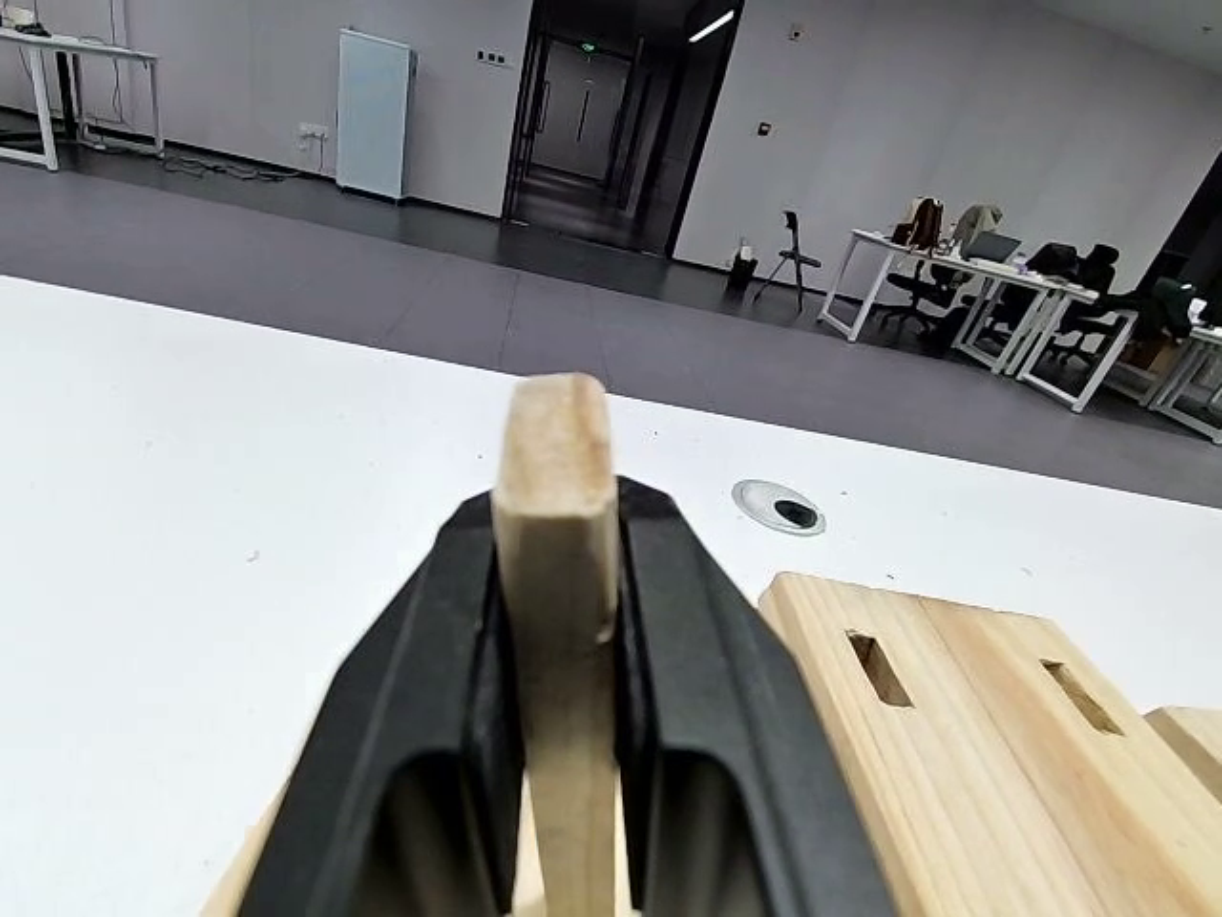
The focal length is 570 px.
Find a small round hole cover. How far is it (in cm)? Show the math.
Position in the image: (778, 507)
Edges: (735, 486), (823, 530)
Apparent span = √((823 − 735)² + (530 − 486)²) = 98 px
Actual span ≈ 6.3 cm
Distance = focal length × actual span ÷ apparent span = 570 × 6.3 ÷ 98 = 36.6 cm
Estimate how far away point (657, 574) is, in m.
0.061
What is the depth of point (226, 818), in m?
0.163
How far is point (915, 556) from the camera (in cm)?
37.7
